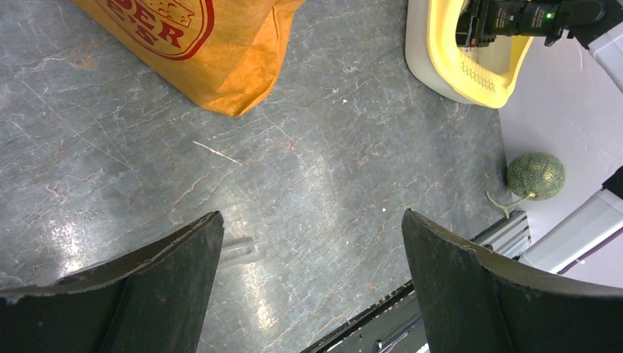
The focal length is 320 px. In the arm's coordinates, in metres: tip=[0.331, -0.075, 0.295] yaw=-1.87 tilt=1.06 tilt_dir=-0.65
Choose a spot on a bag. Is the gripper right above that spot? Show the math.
Bag: pixel (211, 43)
Going straight down, the gripper lands at: (191, 208)
Error right in the image ≈ -0.015 m (as if seen from straight overhead; perspective puts the point's pixel right of the landing spot)
Error up in the image ≈ 0.145 m
Image right, in the arm's axes = (cos(yaw), sin(yaw)) = (cos(-1.87), sin(-1.87)) = (-0.295, -0.956)
Image up, in the arm's axes = (-sin(yaw), cos(yaw)) = (0.956, -0.295)
Move = error right * image right + error up * image up = -0.015 * (-0.295, -0.956) + 0.145 * (0.956, -0.295) = (0.143, -0.028) m
New position = tip + move = (0.331, -0.075) + (0.143, -0.028) = (0.474, -0.103) m
Distance to move = sqrt(0.143^2 + (-0.028)^2) = 0.146 m
Lined up (within 0.02 m)? 0.146 >= 0.02, so no
